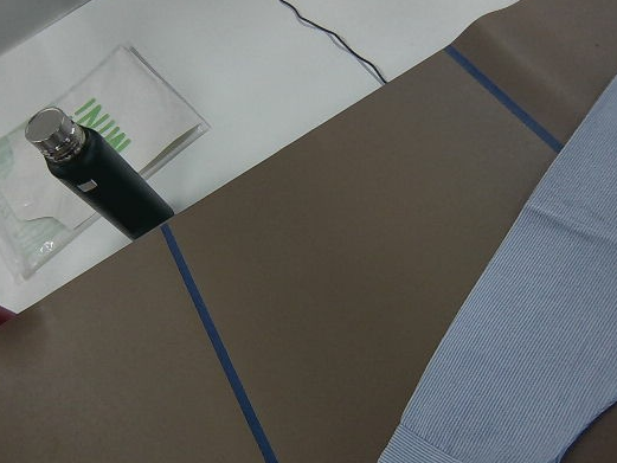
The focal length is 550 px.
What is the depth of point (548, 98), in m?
0.592
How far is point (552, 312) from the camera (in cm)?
49.1
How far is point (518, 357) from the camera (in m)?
0.480
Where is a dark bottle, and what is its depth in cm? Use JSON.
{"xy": [82, 160], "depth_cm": 63.6}
